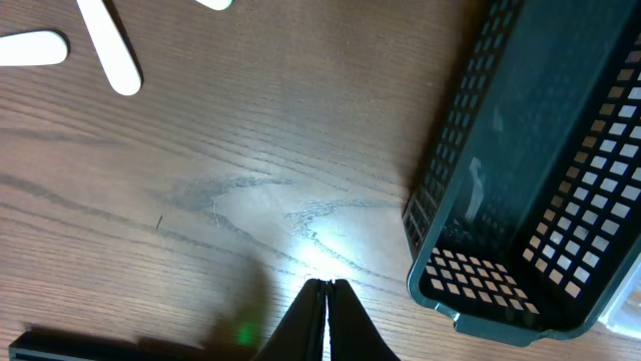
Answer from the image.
Operator: Need depth of the spot at (x=30, y=344) from the camera. Report lengths in cm. Digits only.
Robot: 30.4
Operator: Which is closer to the camera if you compare the spot at (x=586, y=174) and the spot at (x=518, y=230)?
Robot: spot at (x=586, y=174)
Operator: Quick one: depth of the spot at (x=235, y=268) in cm? Digits only.
Robot: 29.5
Operator: i need the depth for the spot at (x=372, y=255)
Report lengths in cm. Digits only.
Robot: 29.1
Operator: Range to the spot at (x=155, y=219) in cm? Digits only.
Robot: 28.0
Operator: what is distance of the spot at (x=172, y=110) to the camera
Report lengths in cm. Digits only.
Robot: 25.4
Operator: Distance, the spot at (x=30, y=344) to the spot at (x=372, y=255) in cm? Digits only.
Robot: 33.2
